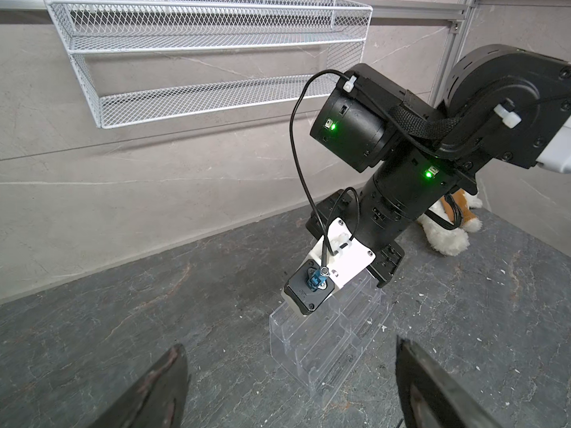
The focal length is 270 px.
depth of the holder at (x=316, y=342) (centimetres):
43.2
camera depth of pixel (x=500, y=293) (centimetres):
50.5
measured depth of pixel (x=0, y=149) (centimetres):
41.1
